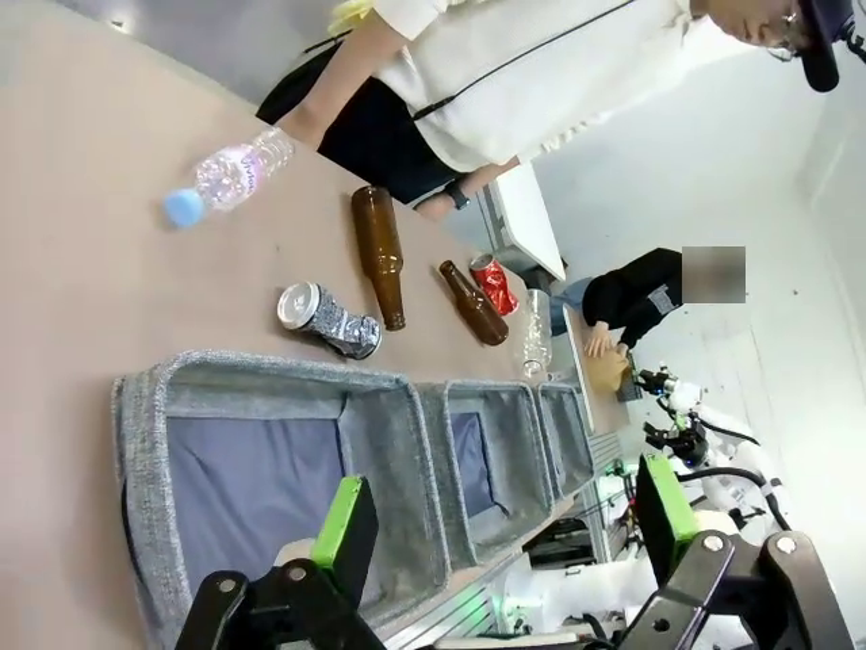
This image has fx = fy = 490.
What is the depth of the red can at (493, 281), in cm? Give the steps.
True span ≈ 12.9 cm
Edges: (478, 258), (513, 311)
Span in pixels = √((513 − 478)² + (311 − 258)²) = 64 px
Distance from the camera = focal length × true span / span in pixels = 490 × 12.9 / 64 = 98.8 cm
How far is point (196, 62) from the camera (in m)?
1.55
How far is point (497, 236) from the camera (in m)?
1.42
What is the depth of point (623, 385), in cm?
262.0
